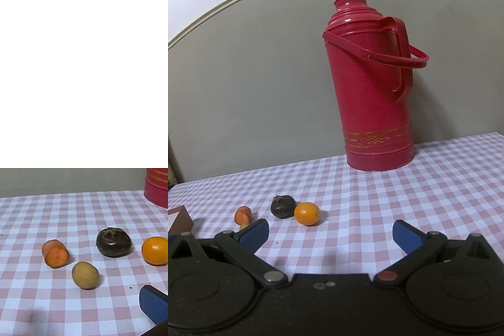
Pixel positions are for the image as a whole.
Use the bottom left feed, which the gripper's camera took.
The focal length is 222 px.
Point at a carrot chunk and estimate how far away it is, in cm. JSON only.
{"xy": [56, 253], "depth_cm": 24.5}
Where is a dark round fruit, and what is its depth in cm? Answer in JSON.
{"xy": [113, 242], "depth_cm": 25.4}
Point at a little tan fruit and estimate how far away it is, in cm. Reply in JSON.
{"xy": [85, 275], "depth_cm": 20.7}
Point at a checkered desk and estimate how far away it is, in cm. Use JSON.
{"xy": [15, 224], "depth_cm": 35.6}
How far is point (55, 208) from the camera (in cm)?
39.8
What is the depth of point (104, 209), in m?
0.385
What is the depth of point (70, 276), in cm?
23.8
